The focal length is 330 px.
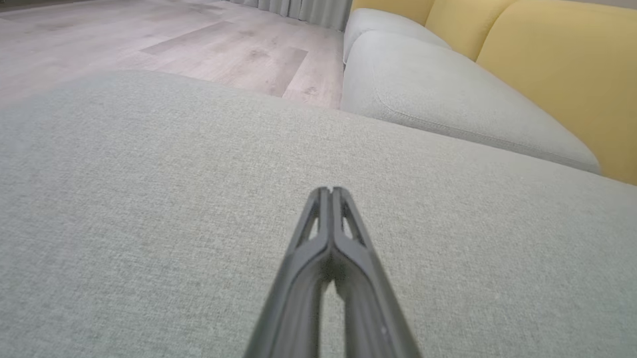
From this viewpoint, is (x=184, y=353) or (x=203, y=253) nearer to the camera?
(x=184, y=353)

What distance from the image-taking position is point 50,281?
0.15 meters

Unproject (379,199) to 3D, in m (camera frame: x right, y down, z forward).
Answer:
(0.051, 0.017, 0.270)

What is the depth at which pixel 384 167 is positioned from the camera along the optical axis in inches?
12.55

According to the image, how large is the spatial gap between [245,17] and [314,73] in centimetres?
130.7

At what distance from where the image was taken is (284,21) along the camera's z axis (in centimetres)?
298.5

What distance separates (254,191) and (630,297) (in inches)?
12.01

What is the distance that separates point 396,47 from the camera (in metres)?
1.09

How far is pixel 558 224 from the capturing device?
0.30m

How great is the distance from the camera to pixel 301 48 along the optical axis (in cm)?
224.4

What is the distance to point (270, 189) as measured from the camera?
0.25 metres

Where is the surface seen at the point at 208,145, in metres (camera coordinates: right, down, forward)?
(-0.095, -0.029, 0.284)

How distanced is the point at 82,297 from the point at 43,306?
0.049ft

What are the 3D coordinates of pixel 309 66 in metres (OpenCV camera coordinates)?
(-0.050, -0.662, 1.901)

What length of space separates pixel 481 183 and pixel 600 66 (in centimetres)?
77.1

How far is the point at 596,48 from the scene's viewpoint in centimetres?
81.1

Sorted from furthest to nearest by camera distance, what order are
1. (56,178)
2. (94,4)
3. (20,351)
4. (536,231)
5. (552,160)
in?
1. (94,4)
2. (552,160)
3. (536,231)
4. (56,178)
5. (20,351)

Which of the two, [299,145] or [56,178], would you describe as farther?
[299,145]

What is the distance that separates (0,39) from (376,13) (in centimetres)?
202.4

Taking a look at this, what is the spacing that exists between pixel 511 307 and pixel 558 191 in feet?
0.77

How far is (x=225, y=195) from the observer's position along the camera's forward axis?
0.23m

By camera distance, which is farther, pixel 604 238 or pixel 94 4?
pixel 94 4

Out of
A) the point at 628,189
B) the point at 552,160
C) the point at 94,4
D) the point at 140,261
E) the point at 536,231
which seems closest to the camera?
the point at 140,261
